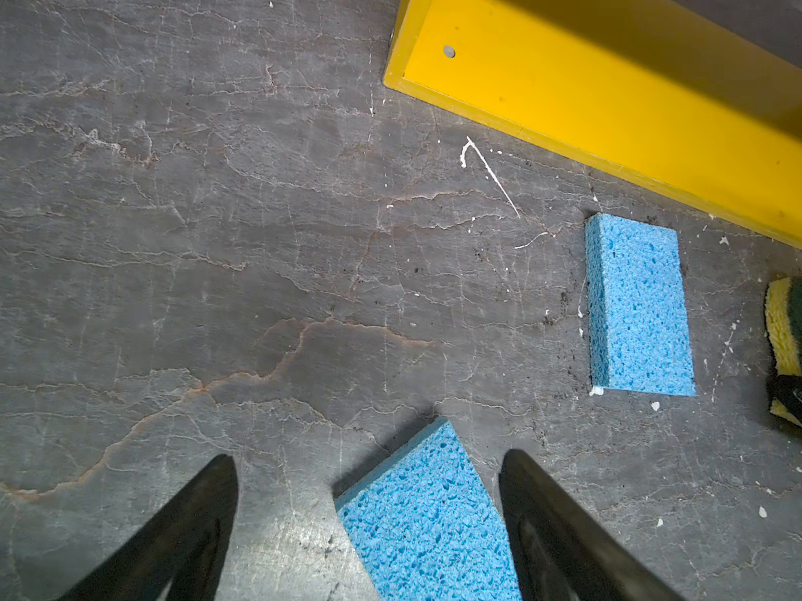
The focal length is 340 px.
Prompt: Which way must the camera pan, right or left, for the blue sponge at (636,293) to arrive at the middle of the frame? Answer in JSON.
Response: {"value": "right"}

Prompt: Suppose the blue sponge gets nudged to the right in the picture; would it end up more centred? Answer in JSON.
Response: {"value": "no"}

